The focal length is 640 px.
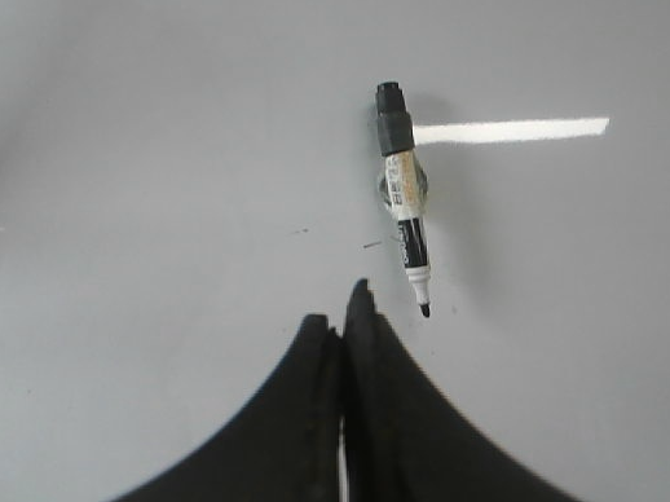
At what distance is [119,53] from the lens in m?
0.374

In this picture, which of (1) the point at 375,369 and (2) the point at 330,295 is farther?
(2) the point at 330,295

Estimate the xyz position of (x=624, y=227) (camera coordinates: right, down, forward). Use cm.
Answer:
(17.5, -1.5, 38.4)

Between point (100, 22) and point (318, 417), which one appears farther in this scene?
point (100, 22)

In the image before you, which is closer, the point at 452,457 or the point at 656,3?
the point at 452,457

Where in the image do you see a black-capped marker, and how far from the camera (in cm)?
(401,196), 35.9 cm

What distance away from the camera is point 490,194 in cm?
38.3

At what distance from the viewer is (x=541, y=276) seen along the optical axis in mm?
389

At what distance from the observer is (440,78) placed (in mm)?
375

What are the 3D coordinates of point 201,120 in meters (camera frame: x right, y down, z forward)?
(-0.080, -0.078, 0.379)

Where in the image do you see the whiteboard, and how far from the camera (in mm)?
[128,127], 380 mm

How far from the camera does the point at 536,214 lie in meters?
0.384

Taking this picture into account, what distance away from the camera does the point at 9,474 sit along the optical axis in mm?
406

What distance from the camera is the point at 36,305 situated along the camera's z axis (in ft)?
1.288

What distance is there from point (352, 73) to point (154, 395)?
9.06 inches

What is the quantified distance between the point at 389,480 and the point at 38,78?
14.94 inches

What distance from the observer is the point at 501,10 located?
0.370 metres

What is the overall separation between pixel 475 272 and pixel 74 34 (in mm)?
277

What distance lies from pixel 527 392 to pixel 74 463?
11.10 inches
